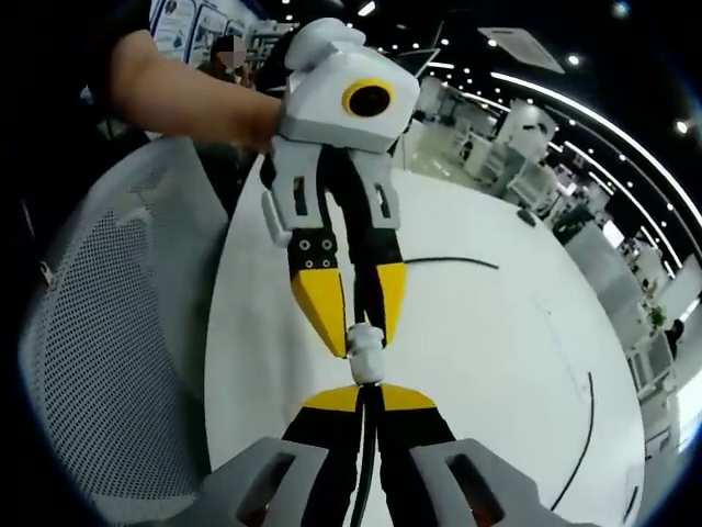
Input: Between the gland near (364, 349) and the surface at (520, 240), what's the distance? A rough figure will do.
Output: 683 mm
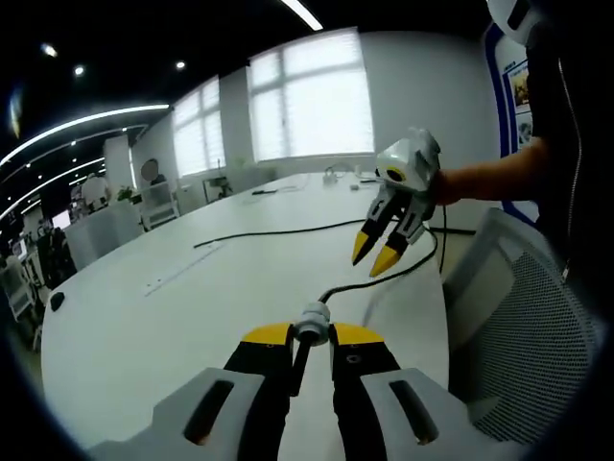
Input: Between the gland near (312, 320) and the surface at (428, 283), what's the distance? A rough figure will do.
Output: 301 mm
